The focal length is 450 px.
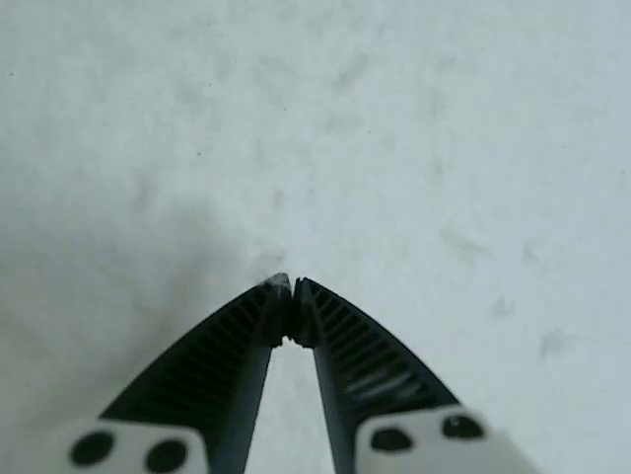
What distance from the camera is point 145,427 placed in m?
0.078

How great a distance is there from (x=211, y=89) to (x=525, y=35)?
0.165 metres

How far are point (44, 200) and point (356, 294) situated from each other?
0.381ft

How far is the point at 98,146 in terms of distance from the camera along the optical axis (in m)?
0.154

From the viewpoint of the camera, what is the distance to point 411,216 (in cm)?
19.4

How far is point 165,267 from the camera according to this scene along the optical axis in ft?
0.516

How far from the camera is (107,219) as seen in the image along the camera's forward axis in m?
0.153

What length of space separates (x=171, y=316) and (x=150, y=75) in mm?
86

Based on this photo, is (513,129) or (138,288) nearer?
(138,288)

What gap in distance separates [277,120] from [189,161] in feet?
0.126

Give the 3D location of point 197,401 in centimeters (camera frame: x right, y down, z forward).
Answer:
(-2.2, 3.4, 8.9)

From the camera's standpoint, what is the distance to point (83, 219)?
150 millimetres

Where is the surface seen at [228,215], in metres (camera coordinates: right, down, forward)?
(-0.030, -0.005, 0.165)

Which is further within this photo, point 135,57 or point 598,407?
point 598,407

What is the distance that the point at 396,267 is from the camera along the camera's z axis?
18.8 cm

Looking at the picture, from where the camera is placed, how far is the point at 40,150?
0.148 metres

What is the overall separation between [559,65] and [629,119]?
57 millimetres

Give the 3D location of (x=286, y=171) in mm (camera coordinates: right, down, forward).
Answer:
(-9, -23, 175)

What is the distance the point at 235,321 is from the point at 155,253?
0.194ft

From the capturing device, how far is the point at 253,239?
0.550ft

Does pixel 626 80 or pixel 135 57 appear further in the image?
pixel 626 80
